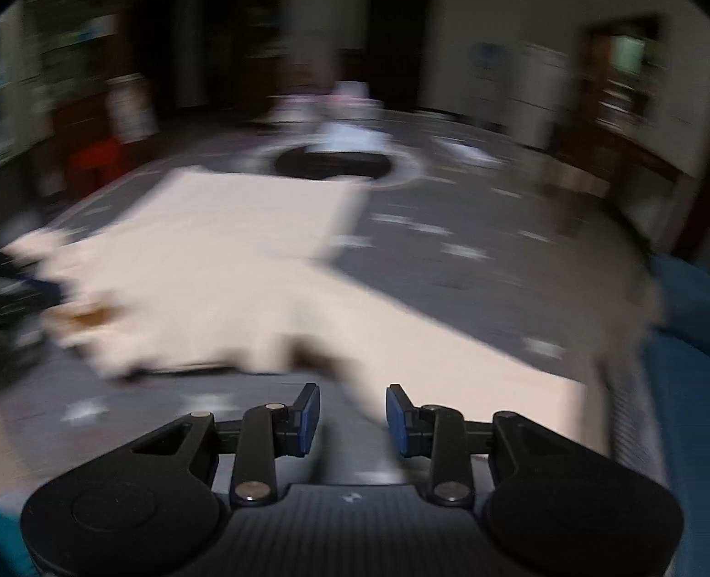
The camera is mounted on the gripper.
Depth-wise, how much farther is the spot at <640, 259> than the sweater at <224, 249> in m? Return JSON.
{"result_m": 1.540}
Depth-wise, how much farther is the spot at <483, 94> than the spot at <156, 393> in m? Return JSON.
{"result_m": 3.644}
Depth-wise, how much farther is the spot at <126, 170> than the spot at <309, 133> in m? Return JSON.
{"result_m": 0.946}
